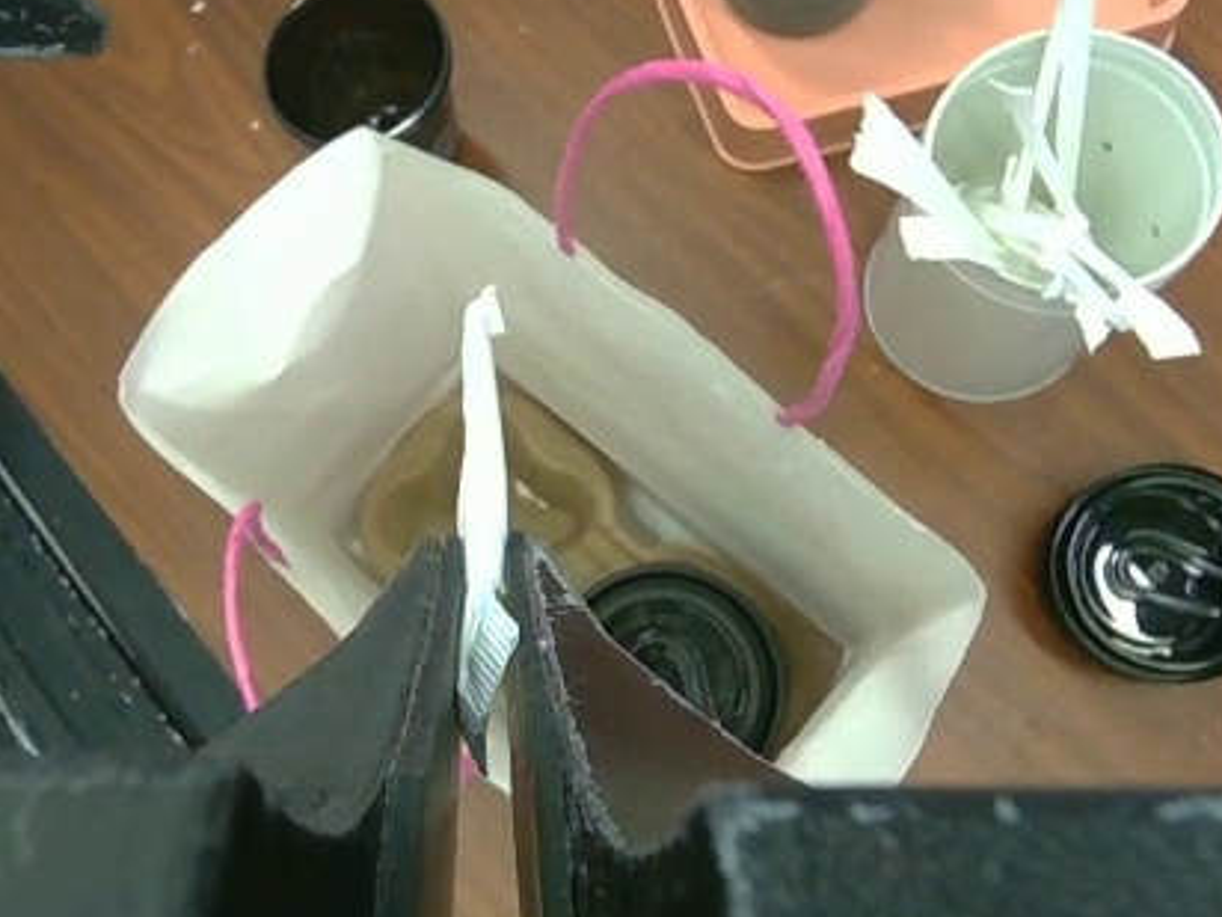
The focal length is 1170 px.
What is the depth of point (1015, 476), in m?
0.540
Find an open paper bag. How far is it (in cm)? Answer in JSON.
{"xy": [265, 357], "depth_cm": 36.5}
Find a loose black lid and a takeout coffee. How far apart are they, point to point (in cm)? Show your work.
Loose black lid: at (1167, 568), depth ≈ 48.8 cm
Takeout coffee: at (686, 648), depth ≈ 42.5 cm
Difference across the image ≈ 21.5 cm
Depth difference = 48.8 - 42.5 = 6.3 cm
Total distance = sqrt(difference across the image^2 + depth difference^2) = sqrt(21.5^2 + 6.3^2) = 22.4 cm
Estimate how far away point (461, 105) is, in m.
0.630
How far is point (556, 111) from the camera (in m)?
0.621
